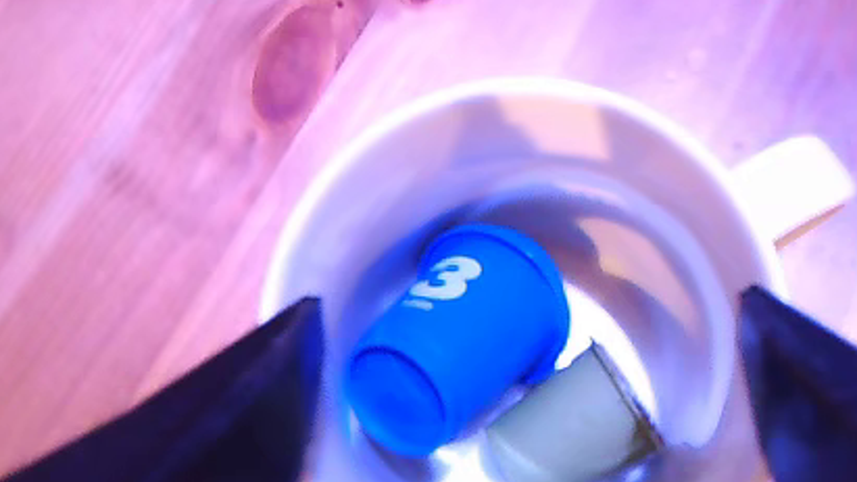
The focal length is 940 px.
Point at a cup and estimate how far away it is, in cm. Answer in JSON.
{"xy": [476, 328], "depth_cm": 16.5}
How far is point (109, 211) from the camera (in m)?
0.237
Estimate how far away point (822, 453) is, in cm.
9.9
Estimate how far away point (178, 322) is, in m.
0.227
